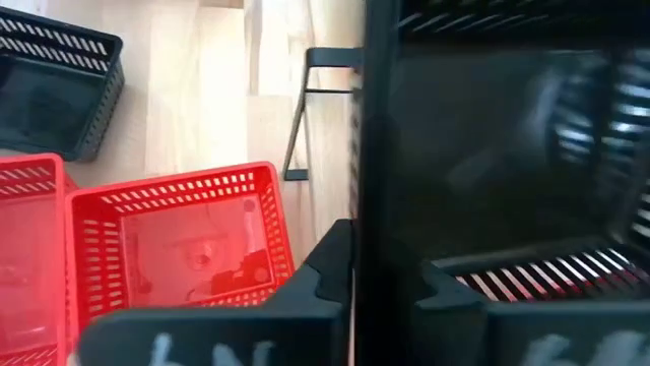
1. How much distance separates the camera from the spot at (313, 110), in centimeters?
The spot at (313, 110) sits about 36.1 cm away.
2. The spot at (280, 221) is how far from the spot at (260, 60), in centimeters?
Straight line: 19.3 cm.
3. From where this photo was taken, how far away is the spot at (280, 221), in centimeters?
It's about 27.7 cm away.
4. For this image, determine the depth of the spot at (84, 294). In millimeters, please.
Depth: 230 mm.
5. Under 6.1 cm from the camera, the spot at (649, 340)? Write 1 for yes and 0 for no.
1
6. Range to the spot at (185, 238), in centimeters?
About 30.1 cm.
